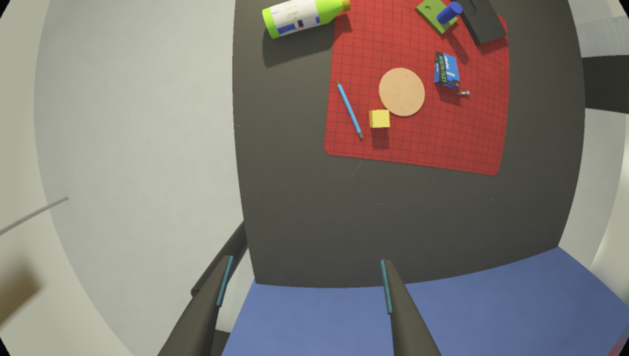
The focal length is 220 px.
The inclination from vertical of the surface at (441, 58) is 68 deg.
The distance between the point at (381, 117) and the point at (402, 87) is 83 mm.
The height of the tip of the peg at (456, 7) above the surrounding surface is 64 mm.
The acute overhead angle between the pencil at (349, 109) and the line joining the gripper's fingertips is 66 deg.
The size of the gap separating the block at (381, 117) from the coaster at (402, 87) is 6 mm.
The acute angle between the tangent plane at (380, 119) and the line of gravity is 90 deg.
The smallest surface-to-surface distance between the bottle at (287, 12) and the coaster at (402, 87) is 137 mm.
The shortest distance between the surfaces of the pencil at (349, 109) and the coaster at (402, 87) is 60 mm.
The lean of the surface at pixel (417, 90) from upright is 90 deg.
